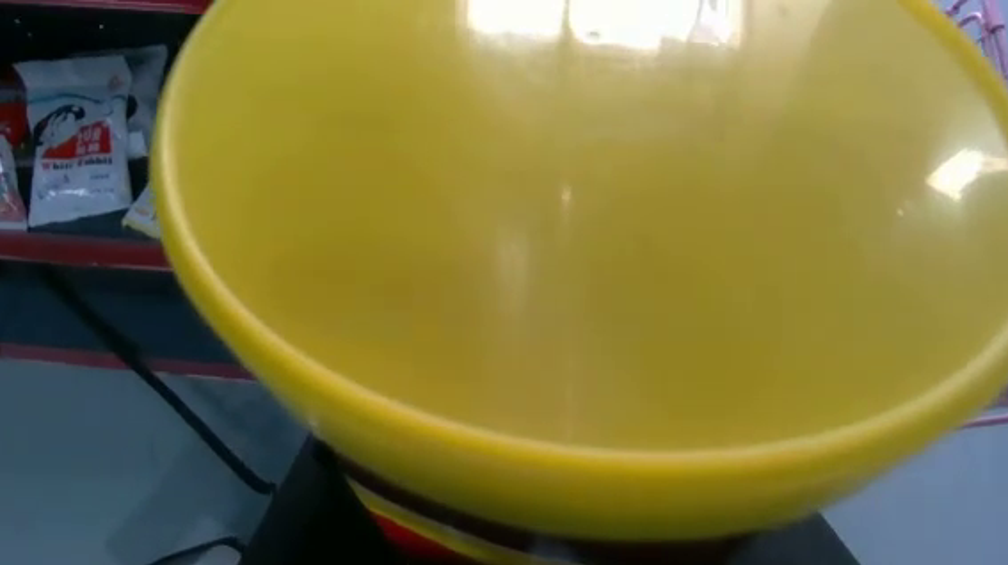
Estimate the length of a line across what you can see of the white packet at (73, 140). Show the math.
Real size ~ 11.8 cm
Endpoints: (34, 144), (126, 135)
Size in the image = sqrt((126 - 34)**2 + (144 - 135)**2) = 92 px
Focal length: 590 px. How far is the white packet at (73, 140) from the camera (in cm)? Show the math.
Distance = focal length * real size / size in the image = 590 * 11.8 / 92 = 75.7 cm
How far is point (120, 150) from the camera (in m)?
0.75
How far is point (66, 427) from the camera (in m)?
1.16
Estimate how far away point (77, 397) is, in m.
1.17
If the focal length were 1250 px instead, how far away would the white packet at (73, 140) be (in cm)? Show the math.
Distance = focal length * real size / size in the image = 1250 * 11.8 / 92 = 160.3 cm
